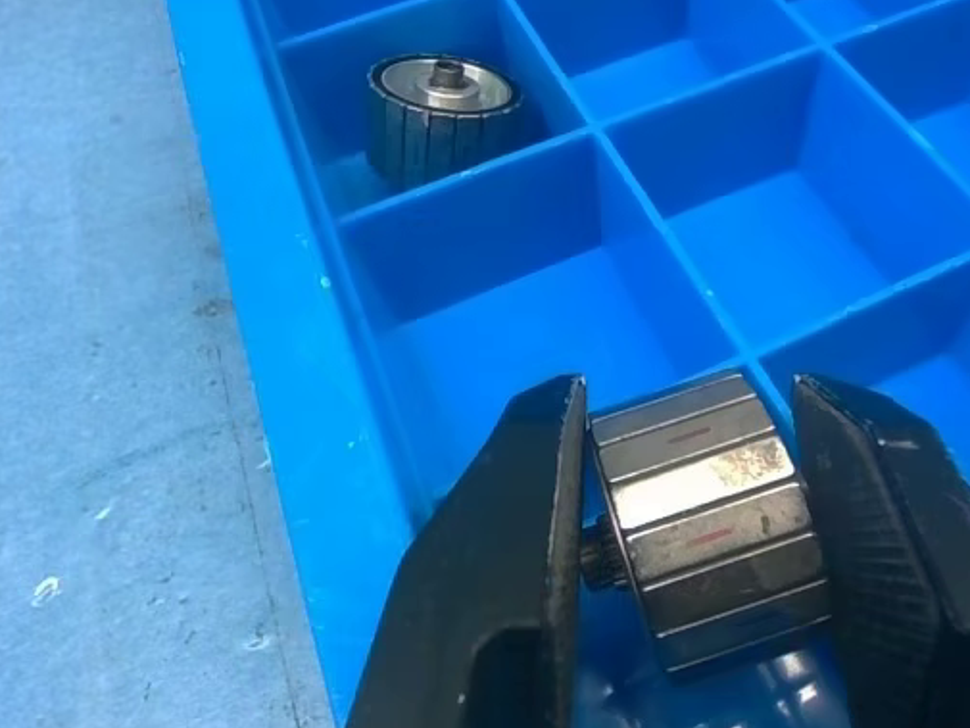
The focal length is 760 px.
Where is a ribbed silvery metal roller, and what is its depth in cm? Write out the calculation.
Position in the image: (444, 112)
Endpoints: (371, 122), (519, 122)
Size in the image = 519 - 371 = 148 px
True size ≈ 2.9 cm
Distance from the camera = focal length · true size / size in the image = 760 · 2.9 / 148 = 14.9 cm
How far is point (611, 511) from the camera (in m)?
0.086
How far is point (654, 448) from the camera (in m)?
0.091
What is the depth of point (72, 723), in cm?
11.8
